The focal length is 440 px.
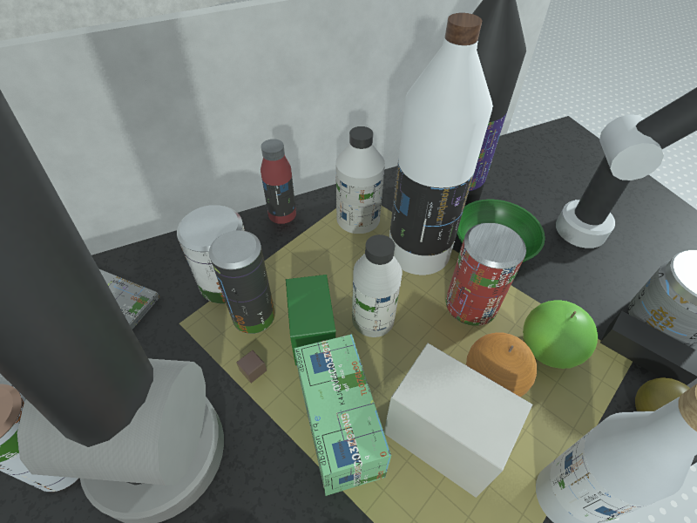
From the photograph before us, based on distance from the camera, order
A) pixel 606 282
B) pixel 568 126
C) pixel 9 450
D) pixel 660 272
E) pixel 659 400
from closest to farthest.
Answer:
pixel 9 450
pixel 659 400
pixel 660 272
pixel 606 282
pixel 568 126

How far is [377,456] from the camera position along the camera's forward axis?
384 millimetres

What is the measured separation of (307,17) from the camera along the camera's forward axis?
2.169ft

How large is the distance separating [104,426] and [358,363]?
222 millimetres

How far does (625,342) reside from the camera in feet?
1.691

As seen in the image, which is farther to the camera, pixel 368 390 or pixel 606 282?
pixel 606 282

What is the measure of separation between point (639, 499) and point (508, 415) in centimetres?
10.4

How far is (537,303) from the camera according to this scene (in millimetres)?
577

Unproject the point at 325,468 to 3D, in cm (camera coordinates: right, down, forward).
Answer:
(-2.0, 17.5, 37.7)

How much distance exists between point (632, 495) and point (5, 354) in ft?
1.349

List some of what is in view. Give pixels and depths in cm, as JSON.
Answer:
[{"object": "block", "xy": [651, 349], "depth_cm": 50.0}, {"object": "box", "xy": [456, 419], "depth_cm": 38.4}, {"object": "can", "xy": [483, 273], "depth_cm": 47.4}]

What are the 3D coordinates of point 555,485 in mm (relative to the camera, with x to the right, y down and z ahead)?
(183, 199, 394)

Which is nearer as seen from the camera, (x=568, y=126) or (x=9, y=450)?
(x=9, y=450)

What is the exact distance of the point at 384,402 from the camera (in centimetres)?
49.1

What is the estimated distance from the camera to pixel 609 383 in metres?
0.507

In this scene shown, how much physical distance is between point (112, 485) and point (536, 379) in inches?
17.60

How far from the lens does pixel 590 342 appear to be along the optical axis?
18.67 inches

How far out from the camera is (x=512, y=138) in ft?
2.654
